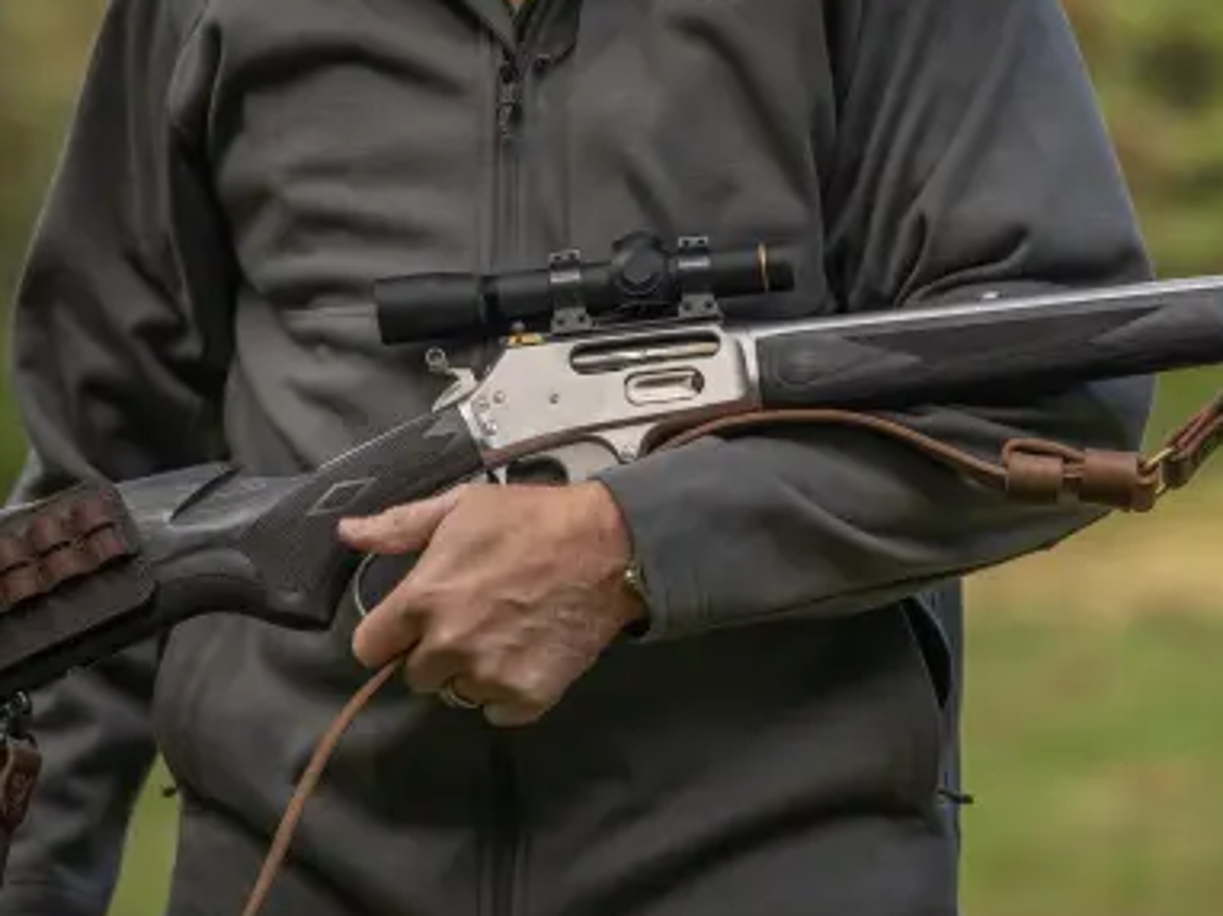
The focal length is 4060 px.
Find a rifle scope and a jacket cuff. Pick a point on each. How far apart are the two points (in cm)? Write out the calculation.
Rifle scope: at (577, 289), depth ≈ 220.8 cm
Jacket cuff: at (664, 539), depth ≈ 214.0 cm
Gap in the image plane ≈ 14.3 cm
Depth gap = 220.8 − 214.0 = 6.8 cm
Distance = √(gap in the image plane² + depth gap²) = √(14.3² + 6.8²) = 15.8 cm
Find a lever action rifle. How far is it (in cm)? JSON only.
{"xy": [574, 427], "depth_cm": 223.0}
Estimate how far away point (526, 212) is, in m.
2.262
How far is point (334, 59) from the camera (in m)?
2.318
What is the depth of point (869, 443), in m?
2.201
